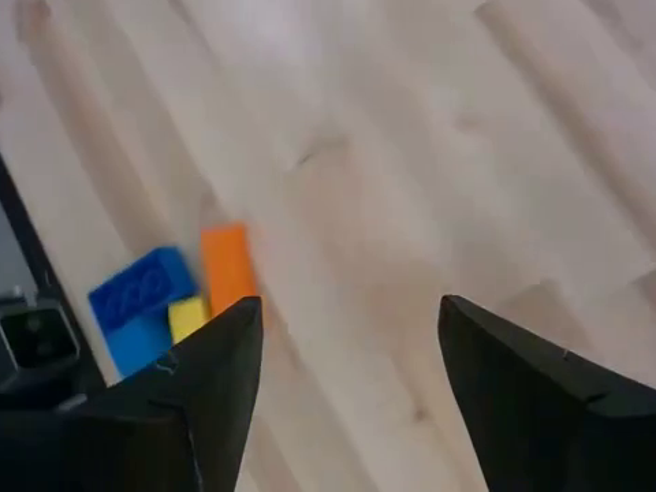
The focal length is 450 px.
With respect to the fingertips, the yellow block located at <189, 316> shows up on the left side of the frame.
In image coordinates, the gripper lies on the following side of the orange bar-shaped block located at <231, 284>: right.
